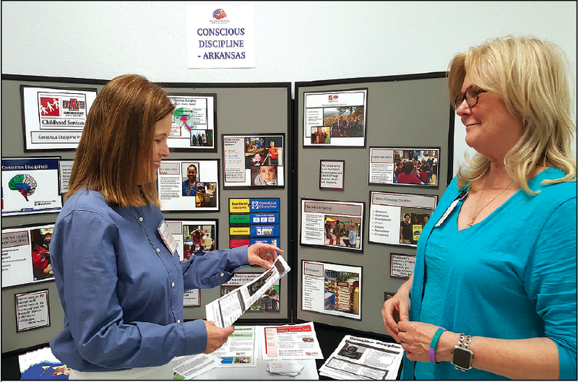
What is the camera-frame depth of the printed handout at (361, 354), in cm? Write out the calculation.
Opposite edges: (325, 361), (397, 374)
True size parallel to the image plane ≈ 32.8 cm
Size in pixels = √((397 − 325)² + (374 − 361)²) = 73 px
Focal length ≈ 340 px
Depth = focal length × true size ÷ size in pixels = 340 × 32.8 ÷ 73 = 152.8 cm
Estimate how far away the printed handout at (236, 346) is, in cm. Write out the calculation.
Opposite edges: (211, 354), (257, 354)
True size parallel to the image plane ≈ 21.7 cm
Size in pixels = 257 − 211 = 46 px
Depth = focal length × true size ÷ size in pixels = 340 × 21.7 ÷ 46 = 160.4 cm
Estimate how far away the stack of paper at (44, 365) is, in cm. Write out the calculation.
Opposite edges: (19, 369), (69, 369)
True size parallel to the image plane ≈ 21.7 cm
Size in pixels = 69 − 19 = 50 px
Depth = focal length × true size ÷ size in pixels = 340 × 21.7 ÷ 50 = 147.6 cm
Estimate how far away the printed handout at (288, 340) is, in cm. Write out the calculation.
Opposite edges: (261, 347), (318, 341)
True size parallel to the image plane ≈ 27.6 cm
Size in pixels = √((318 − 261)² + (347 − 341)²) = 57 px
Depth = focal length × true size ÷ size in pixels = 340 × 27.6 ÷ 57 = 164.6 cm
